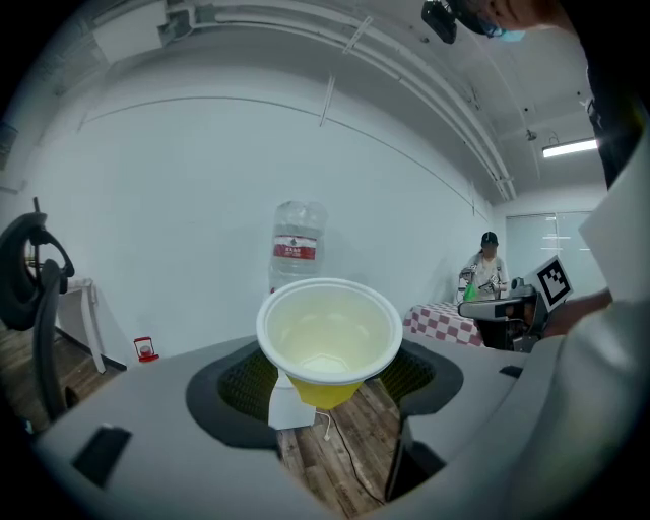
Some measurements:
Query: please estimate depth for the point at column 194, row 203
Round it. Reply in plain English.
Result: About 64 cm from the camera.
Query: please estimate depth for the point at column 421, row 319
Round it. Reply in plain English.
Result: About 107 cm from the camera.
Query: please estimate depth for the point at column 411, row 231
Round it. Reply in plain English.
Result: About 120 cm from the camera.
Query: please estimate depth for the point at column 220, row 310
Round it. Reply in plain English.
Result: About 73 cm from the camera.
